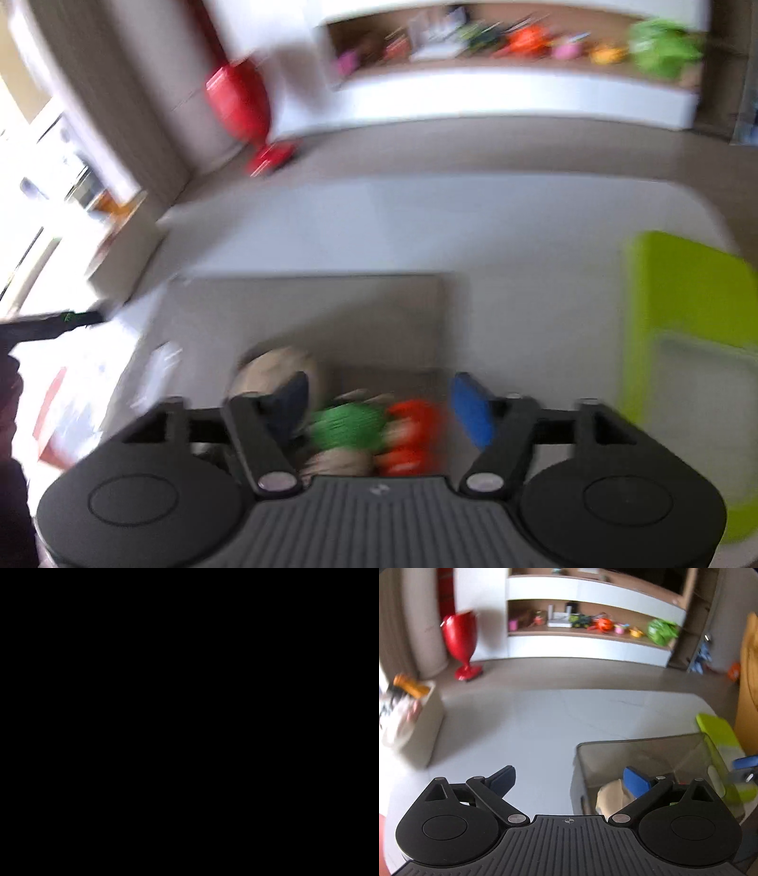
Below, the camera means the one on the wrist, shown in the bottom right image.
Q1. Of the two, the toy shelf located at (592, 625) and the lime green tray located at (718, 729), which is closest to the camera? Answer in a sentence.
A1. The lime green tray is nearer the lens.

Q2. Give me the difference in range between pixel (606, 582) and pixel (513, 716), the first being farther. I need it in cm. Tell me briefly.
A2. by 60.0 centimetres

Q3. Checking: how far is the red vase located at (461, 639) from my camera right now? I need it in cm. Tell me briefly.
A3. About 95.1 centimetres from the camera.

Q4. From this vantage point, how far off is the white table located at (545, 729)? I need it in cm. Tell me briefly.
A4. Somewhere near 46.6 centimetres.

